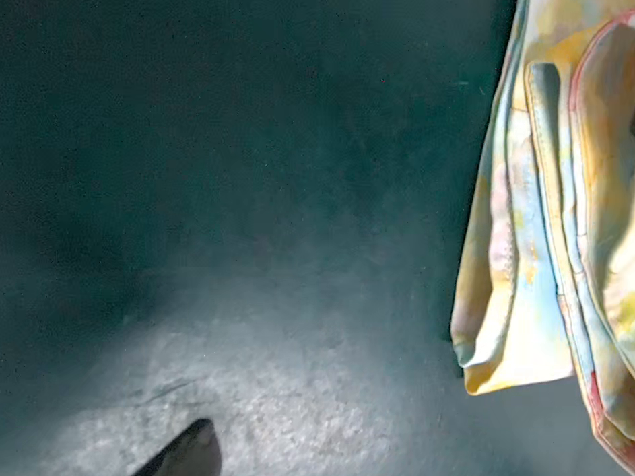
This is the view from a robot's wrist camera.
Pick the nearer of the spot at pixel (x=109, y=202) and the spot at pixel (x=417, y=169).

The spot at pixel (x=109, y=202).

What distance separates the spot at pixel (x=584, y=15) from the camera (centimeters)?

Approximately 15 cm.

Give the depth of the spot at pixel (x=629, y=291) relative to the camera. I need it in centimeters.

Approximately 16 cm.

